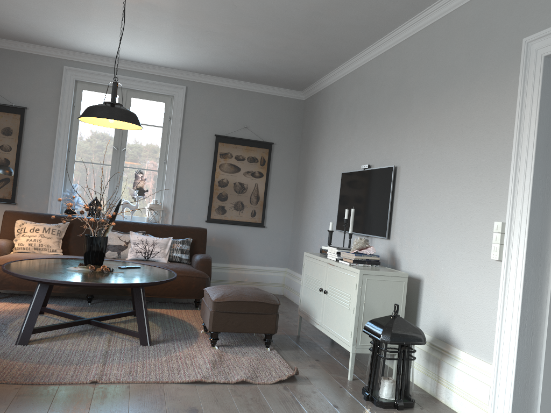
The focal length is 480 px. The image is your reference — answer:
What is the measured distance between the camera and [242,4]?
386 centimetres

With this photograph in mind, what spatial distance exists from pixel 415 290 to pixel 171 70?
13.4 feet

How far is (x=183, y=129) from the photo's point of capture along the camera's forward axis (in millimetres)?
6065

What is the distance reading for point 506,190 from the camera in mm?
2737

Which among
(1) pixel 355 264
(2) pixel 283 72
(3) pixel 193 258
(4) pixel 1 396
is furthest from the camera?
(2) pixel 283 72

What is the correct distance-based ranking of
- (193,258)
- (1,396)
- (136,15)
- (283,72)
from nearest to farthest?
(1,396) < (136,15) < (193,258) < (283,72)

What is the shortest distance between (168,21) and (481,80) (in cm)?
281

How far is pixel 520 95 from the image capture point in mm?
2654

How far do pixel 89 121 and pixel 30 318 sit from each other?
161 cm

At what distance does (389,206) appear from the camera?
3.92 m

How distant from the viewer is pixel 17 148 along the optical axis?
5.51m

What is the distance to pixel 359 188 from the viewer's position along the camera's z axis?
4.50 metres

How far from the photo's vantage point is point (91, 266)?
3688 mm

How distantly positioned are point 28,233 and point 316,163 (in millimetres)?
3252

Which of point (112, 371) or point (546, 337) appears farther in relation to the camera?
point (112, 371)

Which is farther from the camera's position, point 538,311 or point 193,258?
point 193,258

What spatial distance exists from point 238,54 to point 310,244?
2.32 meters

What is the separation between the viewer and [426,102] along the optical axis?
3.62 meters

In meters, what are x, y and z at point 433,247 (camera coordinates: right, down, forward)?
(1.11, 0.31, 3.34)

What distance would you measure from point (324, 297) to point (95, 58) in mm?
4046

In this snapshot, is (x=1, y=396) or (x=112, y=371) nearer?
(x=1, y=396)

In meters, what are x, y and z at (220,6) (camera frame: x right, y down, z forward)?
(-0.46, -1.63, 3.94)

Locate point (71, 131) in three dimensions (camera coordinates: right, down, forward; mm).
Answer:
(-2459, -869, 5761)
